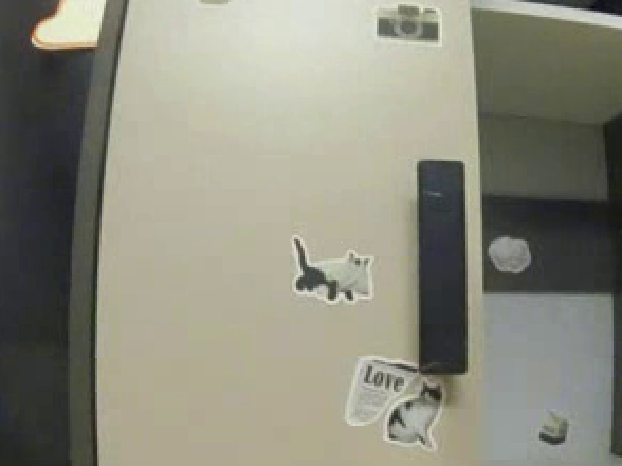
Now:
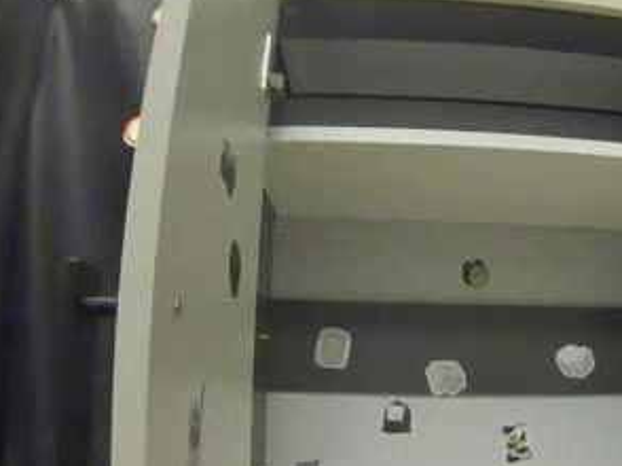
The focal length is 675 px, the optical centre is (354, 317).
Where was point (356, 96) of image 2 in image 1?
hidden
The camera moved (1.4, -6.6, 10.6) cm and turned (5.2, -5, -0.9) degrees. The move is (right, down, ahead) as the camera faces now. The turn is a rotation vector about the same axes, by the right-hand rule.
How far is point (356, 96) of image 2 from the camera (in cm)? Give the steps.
Same point in image 1: hidden, so can't triangulate
Depth: about 46.2 cm
